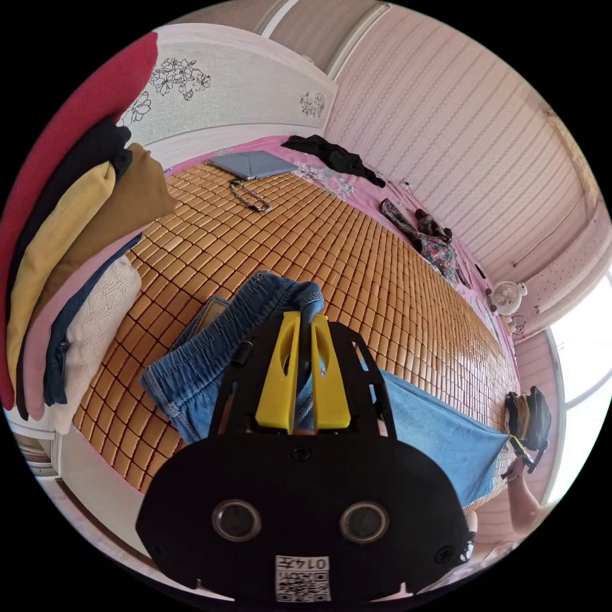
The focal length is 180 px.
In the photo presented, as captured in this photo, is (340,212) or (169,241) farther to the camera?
(340,212)

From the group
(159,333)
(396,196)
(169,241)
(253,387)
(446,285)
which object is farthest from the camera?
(396,196)

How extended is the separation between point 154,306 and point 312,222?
1.212 ft

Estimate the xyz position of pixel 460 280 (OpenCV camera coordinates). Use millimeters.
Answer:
(734, -150, 668)

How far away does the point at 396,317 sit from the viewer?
13.78 inches

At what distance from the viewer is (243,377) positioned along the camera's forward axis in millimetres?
75

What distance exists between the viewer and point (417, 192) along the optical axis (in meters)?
1.131

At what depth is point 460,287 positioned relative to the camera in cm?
62.1

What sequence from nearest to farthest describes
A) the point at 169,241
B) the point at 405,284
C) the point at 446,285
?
the point at 169,241 < the point at 405,284 < the point at 446,285

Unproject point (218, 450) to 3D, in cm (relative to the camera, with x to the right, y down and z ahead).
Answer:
(-2.9, 4.4, 4.3)

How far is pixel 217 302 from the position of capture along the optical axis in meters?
0.223

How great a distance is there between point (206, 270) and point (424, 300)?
50.8 cm

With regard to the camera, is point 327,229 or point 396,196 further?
point 396,196

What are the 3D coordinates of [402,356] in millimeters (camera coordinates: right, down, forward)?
(181, 85, 309)

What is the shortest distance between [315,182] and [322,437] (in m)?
0.700

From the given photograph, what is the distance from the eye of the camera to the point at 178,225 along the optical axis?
25.8 cm

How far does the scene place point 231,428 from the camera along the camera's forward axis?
56 millimetres

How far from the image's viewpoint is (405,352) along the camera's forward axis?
0.315 meters

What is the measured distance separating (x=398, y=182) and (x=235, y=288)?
160.4 centimetres

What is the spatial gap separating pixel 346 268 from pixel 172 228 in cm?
35.1

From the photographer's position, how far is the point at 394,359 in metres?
0.300

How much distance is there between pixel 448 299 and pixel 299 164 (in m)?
0.761

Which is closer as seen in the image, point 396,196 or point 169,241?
point 169,241
